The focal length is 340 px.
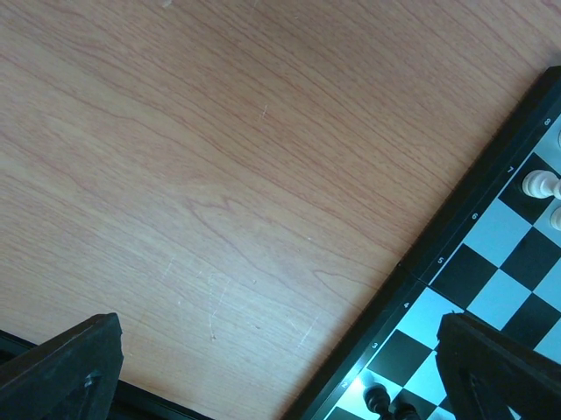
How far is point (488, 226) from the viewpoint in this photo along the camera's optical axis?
0.20 metres

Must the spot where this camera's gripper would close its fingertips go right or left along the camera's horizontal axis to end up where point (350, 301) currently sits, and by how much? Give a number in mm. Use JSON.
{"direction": "right", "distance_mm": 45}

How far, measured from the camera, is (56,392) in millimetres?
69

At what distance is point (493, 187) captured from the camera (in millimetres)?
192

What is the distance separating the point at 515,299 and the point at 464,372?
0.547 feet

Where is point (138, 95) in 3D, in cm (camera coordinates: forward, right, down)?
(17.0, -6.9, -5.8)

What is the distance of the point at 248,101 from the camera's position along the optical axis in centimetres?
17.8

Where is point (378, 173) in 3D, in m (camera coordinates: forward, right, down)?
(0.197, 0.058, -0.022)

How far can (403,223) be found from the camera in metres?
0.21

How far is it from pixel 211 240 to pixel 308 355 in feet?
0.33

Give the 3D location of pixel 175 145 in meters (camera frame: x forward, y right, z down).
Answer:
(0.179, -0.053, -0.035)

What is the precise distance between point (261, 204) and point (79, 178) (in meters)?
0.10

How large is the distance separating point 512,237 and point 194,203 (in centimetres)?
18.6

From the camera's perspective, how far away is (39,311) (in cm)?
19.0

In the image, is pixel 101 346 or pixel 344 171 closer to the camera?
pixel 101 346

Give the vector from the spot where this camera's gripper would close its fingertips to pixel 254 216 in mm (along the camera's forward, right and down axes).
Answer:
(98, -13, -32)

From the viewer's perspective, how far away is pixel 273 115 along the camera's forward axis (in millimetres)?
182

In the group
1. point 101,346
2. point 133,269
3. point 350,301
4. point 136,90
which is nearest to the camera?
point 101,346

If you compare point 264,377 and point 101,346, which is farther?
point 264,377

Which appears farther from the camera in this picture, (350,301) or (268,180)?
(350,301)

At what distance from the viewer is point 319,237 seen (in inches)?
7.93

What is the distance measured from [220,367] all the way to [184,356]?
23mm

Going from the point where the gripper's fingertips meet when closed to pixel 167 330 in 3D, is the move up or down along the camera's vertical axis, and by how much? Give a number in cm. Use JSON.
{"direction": "down", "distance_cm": 3.6}

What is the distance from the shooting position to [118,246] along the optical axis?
187mm

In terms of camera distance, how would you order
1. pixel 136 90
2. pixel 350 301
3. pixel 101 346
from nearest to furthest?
pixel 101 346 → pixel 136 90 → pixel 350 301

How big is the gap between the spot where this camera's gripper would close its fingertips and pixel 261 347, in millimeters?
130

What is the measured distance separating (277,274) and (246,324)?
0.04 meters
